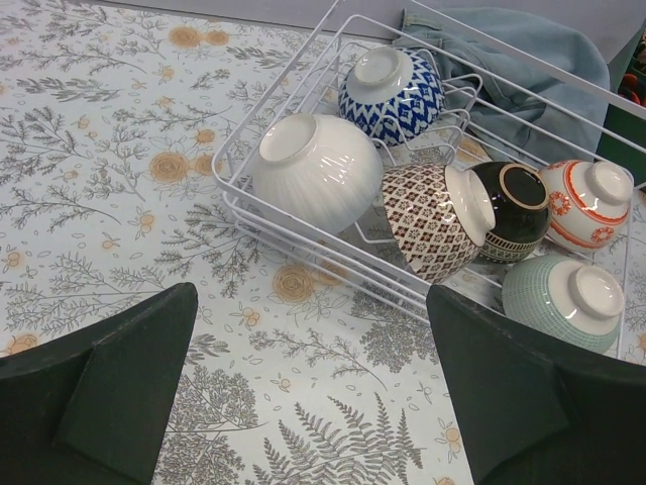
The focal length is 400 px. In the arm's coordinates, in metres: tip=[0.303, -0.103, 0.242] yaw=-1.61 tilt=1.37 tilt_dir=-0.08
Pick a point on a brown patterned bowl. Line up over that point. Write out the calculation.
Brown patterned bowl: at (438, 207)
Going straight down, the gripper lands at: (262, 385)
Error right in the image ≈ 0.118 m
Error up in the image ≈ 0.117 m
Image right, in the arm's axes = (cos(yaw), sin(yaw)) = (cos(-1.61), sin(-1.61)) = (-0.039, -0.999)
Image up, in the arm's axes = (-sin(yaw), cos(yaw)) = (0.999, -0.039)
Move = error right · image right + error up · image up = 0.118 · (-0.039, -0.999) + 0.117 · (0.999, -0.039) = (0.112, -0.122) m
Goal = tip + move = (0.303, -0.103) + (0.112, -0.122) = (0.415, -0.225) m
Distance to move = √(0.112² + (-0.122)²) = 0.166 m
Lined up before moving (within 0.02 m)? 0.166 ≥ 0.02, so no
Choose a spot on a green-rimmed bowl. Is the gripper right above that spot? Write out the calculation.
Green-rimmed bowl: at (570, 300)
Going straight down, the gripper lands at: (262, 385)
Error right in the image ≈ 0.258 m
Error up in the image ≈ 0.066 m
Image right, in the arm's axes = (cos(yaw), sin(yaw)) = (cos(-1.61), sin(-1.61)) = (-0.039, -0.999)
Image up, in the arm's axes = (-sin(yaw), cos(yaw)) = (0.999, -0.039)
Move = error right · image right + error up · image up = 0.258 · (-0.039, -0.999) + 0.066 · (0.999, -0.039) = (0.056, -0.260) m
Goal = tip + move = (0.303, -0.103) + (0.056, -0.260) = (0.359, -0.363) m
Distance to move = √(0.056² + (-0.260)²) = 0.266 m
Lined up (within 0.02 m)? 0.266 ≥ 0.02, so no
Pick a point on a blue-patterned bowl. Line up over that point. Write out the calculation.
Blue-patterned bowl: at (394, 83)
Going straight down, the gripper lands at: (262, 385)
Error right in the image ≈ 0.099 m
Error up in the image ≈ 0.263 m
Image right, in the arm's axes = (cos(yaw), sin(yaw)) = (cos(-1.61), sin(-1.61)) = (-0.039, -0.999)
Image up, in the arm's axes = (-sin(yaw), cos(yaw)) = (0.999, -0.039)
Move = error right · image right + error up · image up = 0.099 · (-0.039, -0.999) + 0.263 · (0.999, -0.039) = (0.259, -0.109) m
Goal = tip + move = (0.303, -0.103) + (0.259, -0.109) = (0.562, -0.212) m
Distance to move = √(0.259² + (-0.109)²) = 0.281 m
Lined up before moving (within 0.02 m)? 0.281 ≥ 0.02, so no
